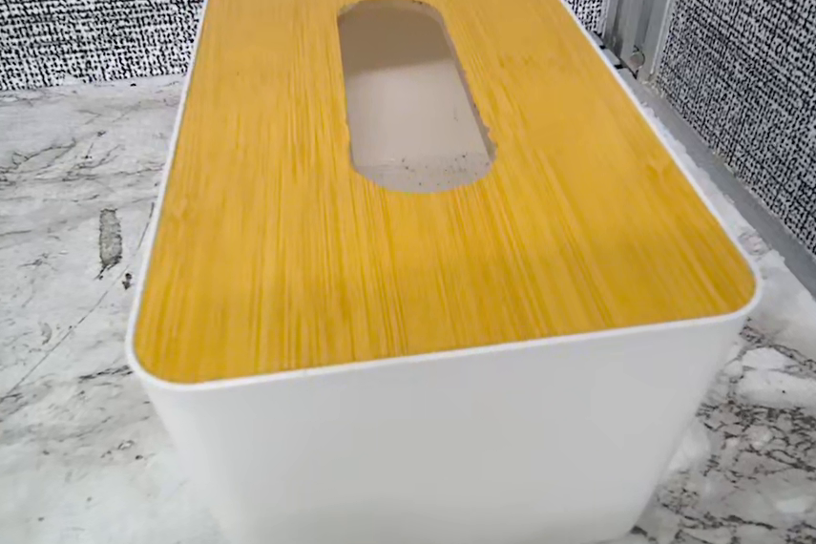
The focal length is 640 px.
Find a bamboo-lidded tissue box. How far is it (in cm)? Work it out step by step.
Pixel: (447, 298)
Edge pixels: (138, 297), (705, 202)
Apparent size = sqrt((705 - 138)**2 + (297 - 202)**2) = 575 px
Actual size ~ 12.8 cm
Depth = focal length * actual size / apparent size = 640 * 12.8 / 575 = 14.2 cm
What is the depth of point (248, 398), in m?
0.12
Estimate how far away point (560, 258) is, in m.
0.14
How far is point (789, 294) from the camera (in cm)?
27.3
